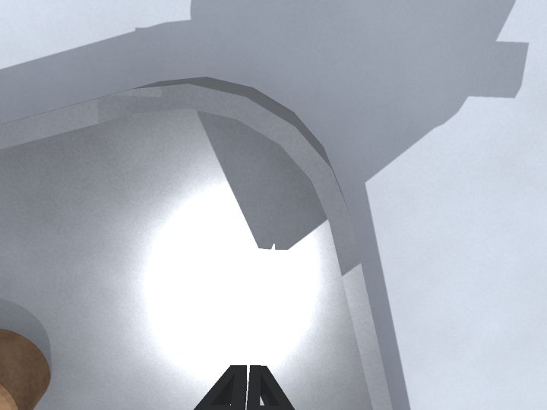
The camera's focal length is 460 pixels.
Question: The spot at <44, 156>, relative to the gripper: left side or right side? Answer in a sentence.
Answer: With the gripper as reference, the spot at <44, 156> sits to the left.

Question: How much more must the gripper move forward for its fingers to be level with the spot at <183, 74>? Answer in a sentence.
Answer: For the fingertips to be even with the spot at <183, 74>, the arm must advance 1.7 inches.

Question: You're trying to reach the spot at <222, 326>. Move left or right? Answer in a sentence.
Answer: The spot at <222, 326> is positioned to the gripper's left.

